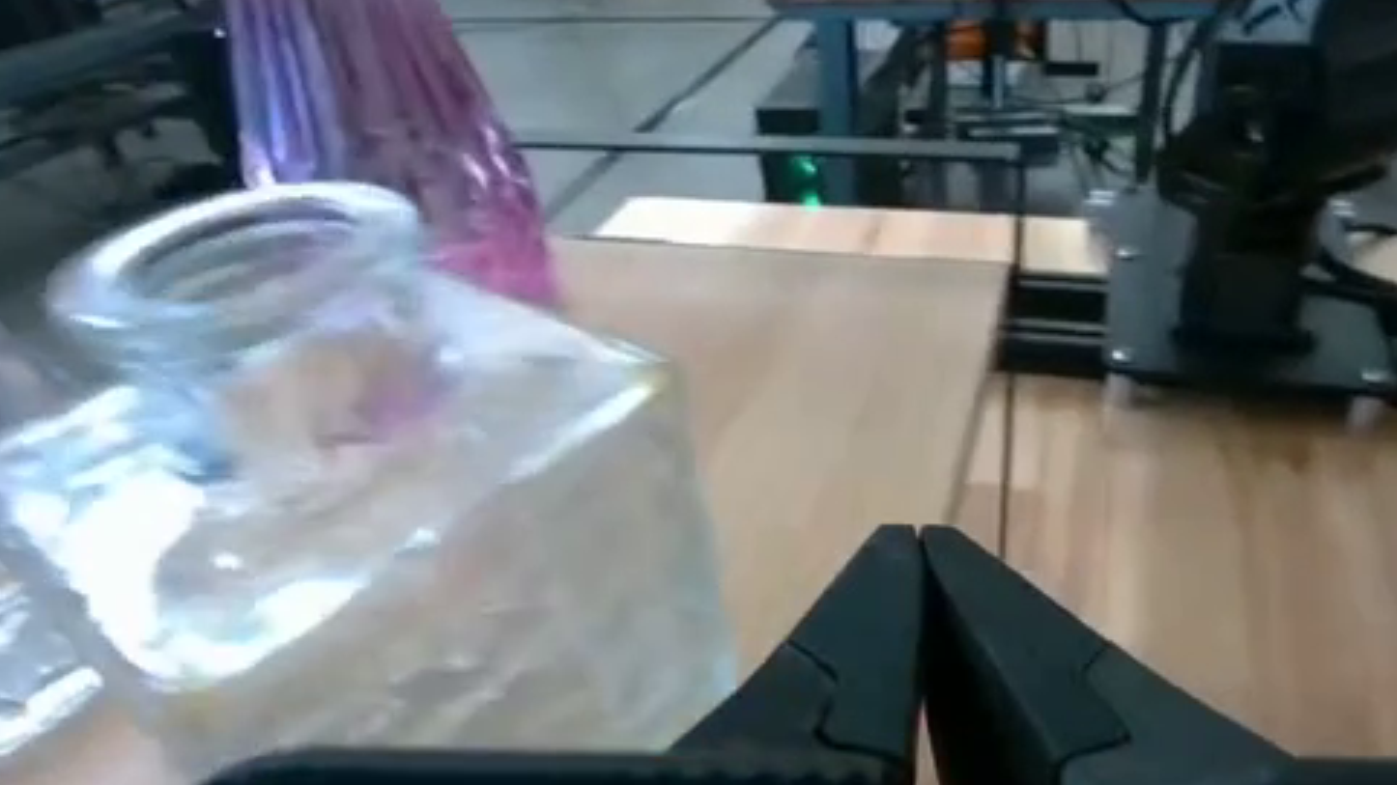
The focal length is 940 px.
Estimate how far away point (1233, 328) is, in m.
0.436
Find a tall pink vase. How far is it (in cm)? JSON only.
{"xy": [360, 97], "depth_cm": 21.3}
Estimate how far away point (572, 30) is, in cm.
458.9
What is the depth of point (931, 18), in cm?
137.0
